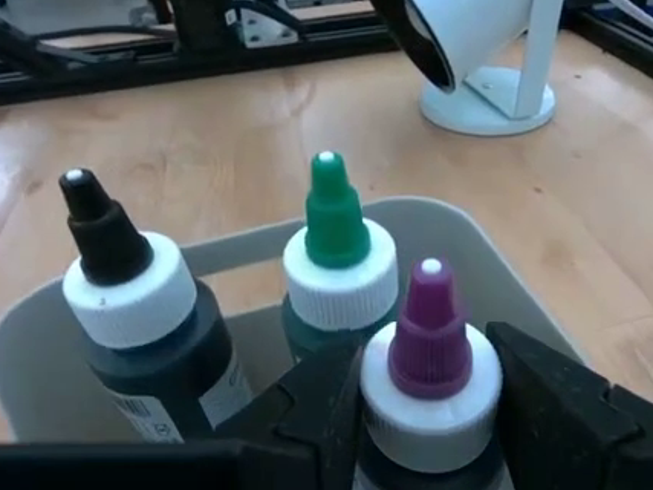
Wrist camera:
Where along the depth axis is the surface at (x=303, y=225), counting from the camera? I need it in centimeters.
about 15.9 centimeters
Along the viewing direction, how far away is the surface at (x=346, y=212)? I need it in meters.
about 0.106 meters
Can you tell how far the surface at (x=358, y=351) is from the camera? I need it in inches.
about 3.5 inches
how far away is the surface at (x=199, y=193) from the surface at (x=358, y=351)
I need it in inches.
about 10.1 inches
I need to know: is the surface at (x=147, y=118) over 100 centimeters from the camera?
no
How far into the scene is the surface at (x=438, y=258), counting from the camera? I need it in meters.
about 0.157 meters
